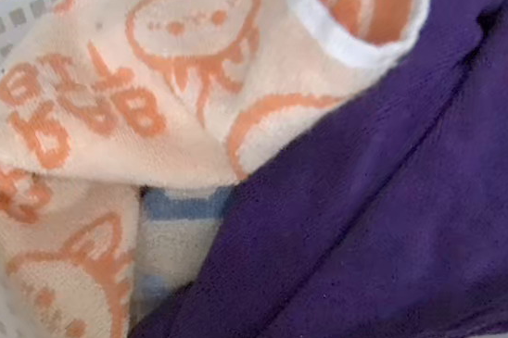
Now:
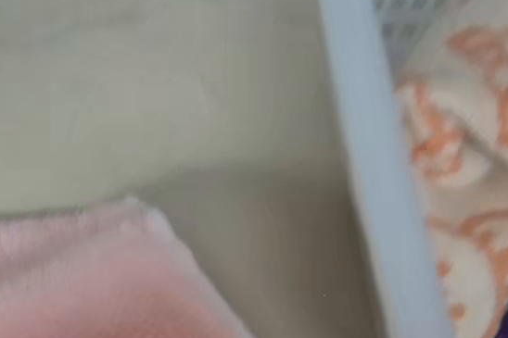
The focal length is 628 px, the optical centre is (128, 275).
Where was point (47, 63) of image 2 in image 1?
out of view
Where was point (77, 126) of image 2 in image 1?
out of view
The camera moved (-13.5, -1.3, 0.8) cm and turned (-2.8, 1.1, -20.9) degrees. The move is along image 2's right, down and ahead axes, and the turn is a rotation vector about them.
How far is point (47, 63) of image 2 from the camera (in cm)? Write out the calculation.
In image 1: out of view, so can't triangulate
Depth: about 31.5 cm
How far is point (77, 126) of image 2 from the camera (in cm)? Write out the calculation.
In image 1: out of view, so can't triangulate
Depth: about 30.3 cm
